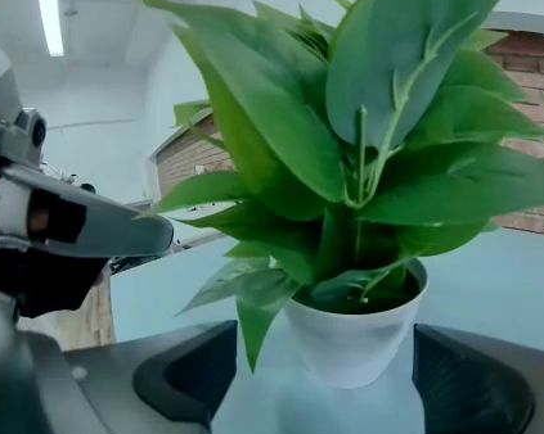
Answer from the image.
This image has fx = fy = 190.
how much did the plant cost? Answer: i can't tell the plant's price from a photo.
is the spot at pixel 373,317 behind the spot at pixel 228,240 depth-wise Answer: No
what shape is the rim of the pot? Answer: the rim of the pot is round.
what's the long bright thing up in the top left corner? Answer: it's a ceiling light.
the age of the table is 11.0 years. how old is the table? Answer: the table is 11.0 years old.
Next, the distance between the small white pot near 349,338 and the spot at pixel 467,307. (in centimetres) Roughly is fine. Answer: Roughly 20 centimetres
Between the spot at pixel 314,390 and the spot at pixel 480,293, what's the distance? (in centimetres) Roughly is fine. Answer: Roughly 25 centimetres
